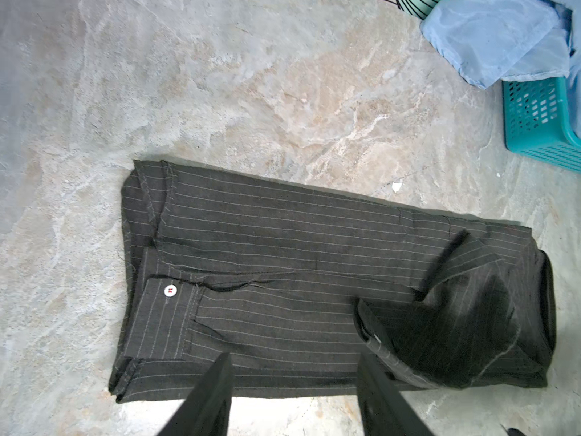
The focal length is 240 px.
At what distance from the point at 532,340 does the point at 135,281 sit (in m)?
0.626

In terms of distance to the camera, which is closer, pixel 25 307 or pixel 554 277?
pixel 25 307

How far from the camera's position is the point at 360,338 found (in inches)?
12.79

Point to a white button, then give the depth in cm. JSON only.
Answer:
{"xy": [169, 290], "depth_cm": 25.8}

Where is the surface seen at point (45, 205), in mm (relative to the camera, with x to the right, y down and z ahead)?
(-250, -12, 254)

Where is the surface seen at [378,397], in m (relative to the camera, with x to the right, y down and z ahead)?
(0.026, 0.049, 0.070)

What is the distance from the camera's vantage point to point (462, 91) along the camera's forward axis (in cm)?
47.0

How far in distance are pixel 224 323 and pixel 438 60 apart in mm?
555

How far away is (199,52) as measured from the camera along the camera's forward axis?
1.061ft

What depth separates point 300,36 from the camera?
375mm

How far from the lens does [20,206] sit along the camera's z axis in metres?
0.247

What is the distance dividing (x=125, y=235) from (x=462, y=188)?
52.1 cm

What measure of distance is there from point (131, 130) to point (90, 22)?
0.125 metres

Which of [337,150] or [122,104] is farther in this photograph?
[337,150]

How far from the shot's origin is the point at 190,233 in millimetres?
283

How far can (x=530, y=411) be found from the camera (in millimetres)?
418

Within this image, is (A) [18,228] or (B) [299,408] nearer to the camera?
(A) [18,228]

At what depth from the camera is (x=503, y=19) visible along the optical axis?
39.5 centimetres

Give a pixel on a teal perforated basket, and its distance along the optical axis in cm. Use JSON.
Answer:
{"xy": [539, 121], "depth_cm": 42.2}
